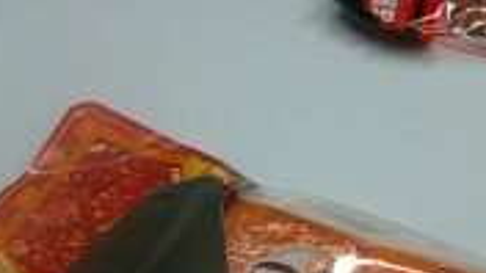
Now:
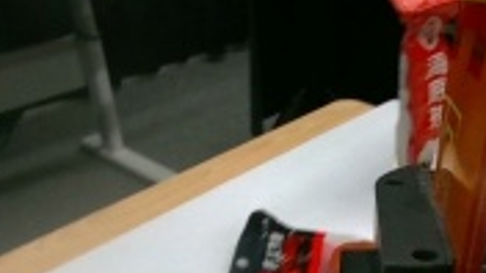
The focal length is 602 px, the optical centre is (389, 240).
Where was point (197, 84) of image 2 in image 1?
out of view
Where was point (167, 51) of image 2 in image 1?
out of view
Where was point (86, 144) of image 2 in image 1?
out of view
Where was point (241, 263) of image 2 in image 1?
out of view
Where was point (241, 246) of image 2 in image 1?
out of view
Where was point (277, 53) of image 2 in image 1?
out of view
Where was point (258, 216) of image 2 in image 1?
out of view
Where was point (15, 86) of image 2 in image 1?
out of view
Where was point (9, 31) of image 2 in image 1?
out of view
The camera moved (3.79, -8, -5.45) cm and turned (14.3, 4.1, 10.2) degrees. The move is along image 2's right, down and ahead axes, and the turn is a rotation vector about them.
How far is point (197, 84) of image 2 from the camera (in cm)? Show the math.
Same point in image 1: out of view, so can't triangulate
Estimated depth ~ 243.9 cm
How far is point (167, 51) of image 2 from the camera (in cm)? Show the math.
Same point in image 1: out of view, so can't triangulate
Estimated depth ~ 245.0 cm
